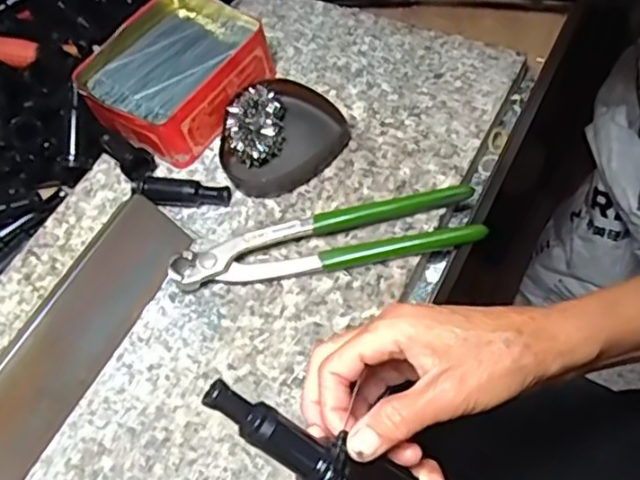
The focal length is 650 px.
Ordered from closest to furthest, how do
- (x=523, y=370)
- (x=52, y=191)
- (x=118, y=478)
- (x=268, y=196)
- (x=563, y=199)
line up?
1. (x=523, y=370)
2. (x=118, y=478)
3. (x=268, y=196)
4. (x=52, y=191)
5. (x=563, y=199)

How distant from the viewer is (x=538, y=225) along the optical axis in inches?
44.78

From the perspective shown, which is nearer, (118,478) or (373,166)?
(118,478)

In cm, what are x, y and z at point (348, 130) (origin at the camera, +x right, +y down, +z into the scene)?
(2.1, -8.0, 47.9)

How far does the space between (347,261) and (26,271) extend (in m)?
0.227

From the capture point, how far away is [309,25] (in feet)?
1.797

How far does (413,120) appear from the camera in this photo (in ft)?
1.571

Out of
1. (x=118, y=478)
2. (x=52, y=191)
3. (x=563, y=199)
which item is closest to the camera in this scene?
(x=118, y=478)

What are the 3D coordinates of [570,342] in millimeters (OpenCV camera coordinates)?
(116, 48, 299)

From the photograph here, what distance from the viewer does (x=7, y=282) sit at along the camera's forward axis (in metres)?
0.458

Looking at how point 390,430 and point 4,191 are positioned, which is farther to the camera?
point 4,191

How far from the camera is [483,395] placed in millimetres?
290

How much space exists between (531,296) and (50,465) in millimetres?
926

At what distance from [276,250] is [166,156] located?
0.382 ft

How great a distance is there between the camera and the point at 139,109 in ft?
1.590

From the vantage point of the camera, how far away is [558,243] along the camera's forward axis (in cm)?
109.1

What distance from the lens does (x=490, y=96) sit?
0.478m

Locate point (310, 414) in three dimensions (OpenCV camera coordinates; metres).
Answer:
(-0.005, 0.087, 0.326)

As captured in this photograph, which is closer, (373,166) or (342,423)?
(342,423)

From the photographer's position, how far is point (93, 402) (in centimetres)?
40.2

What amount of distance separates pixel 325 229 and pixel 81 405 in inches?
7.35

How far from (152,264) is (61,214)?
9.5 centimetres

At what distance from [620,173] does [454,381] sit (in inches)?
23.92
